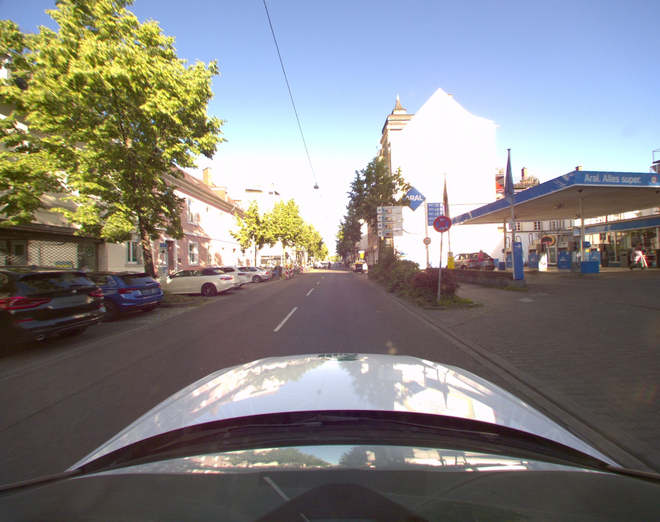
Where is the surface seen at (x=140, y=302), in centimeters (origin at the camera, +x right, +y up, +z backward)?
(-600, -132, -765)

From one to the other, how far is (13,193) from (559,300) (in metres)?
17.6

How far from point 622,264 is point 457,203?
1636cm

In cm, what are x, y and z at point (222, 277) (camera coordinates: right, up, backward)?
(-569, -89, -1258)

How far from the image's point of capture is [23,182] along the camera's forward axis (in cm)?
748

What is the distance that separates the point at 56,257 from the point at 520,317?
58.2 ft

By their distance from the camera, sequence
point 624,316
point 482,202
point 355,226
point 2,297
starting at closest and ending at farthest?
point 2,297 → point 624,316 → point 482,202 → point 355,226

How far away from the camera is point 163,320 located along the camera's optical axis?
7.30 metres

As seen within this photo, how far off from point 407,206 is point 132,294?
57.9 ft

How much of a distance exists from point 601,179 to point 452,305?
9.69m

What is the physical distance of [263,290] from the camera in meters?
14.9

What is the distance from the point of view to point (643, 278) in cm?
1080

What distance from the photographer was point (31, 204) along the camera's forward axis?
24.8ft

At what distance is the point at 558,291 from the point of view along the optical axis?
8693mm

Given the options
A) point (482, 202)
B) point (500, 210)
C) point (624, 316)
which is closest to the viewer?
point (624, 316)

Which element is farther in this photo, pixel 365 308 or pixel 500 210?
pixel 500 210

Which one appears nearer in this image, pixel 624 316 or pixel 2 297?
pixel 2 297

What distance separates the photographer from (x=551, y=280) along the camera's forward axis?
37.8 feet

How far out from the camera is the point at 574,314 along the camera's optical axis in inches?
233

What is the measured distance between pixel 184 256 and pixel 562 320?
22899 mm

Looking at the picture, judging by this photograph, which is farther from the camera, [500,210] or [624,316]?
[500,210]

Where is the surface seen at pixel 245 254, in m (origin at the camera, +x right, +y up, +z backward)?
(-12.35, 0.69, -34.07)

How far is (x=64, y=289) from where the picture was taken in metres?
5.02
